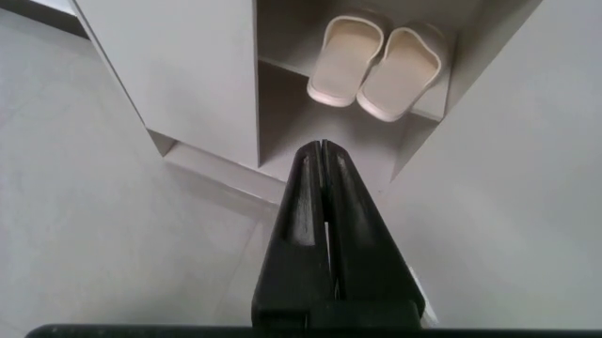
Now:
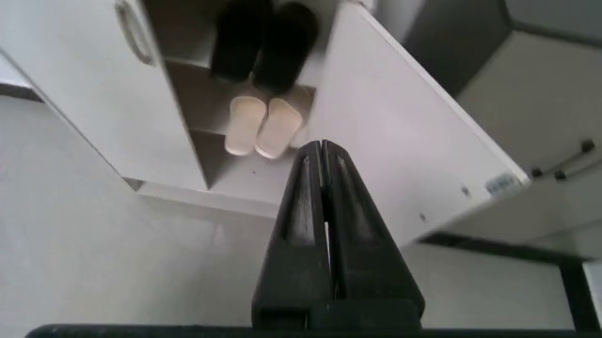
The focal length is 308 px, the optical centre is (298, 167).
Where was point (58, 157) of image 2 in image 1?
[86, 106]
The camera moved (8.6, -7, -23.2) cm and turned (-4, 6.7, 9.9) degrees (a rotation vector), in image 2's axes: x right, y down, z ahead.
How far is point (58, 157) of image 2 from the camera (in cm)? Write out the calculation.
In image 1: (86, 106)
Lens distortion: small
Corrected for the turn = (86, 106) rotated by (4, -6.7, -9.9) degrees = (14, 121)
Shift in x = 14 - 58 = -44 px
Pixels from centre = 14 - 298 = -284 px
Depth = (focal length · move right - pixels from centre · move ahead) / shift = (308 · 8.6 - (-284) · (-23.2)) / (-44) = (2648.8 - 6588.8) / (-44) = -3940 / (-44) = 89.5 cm
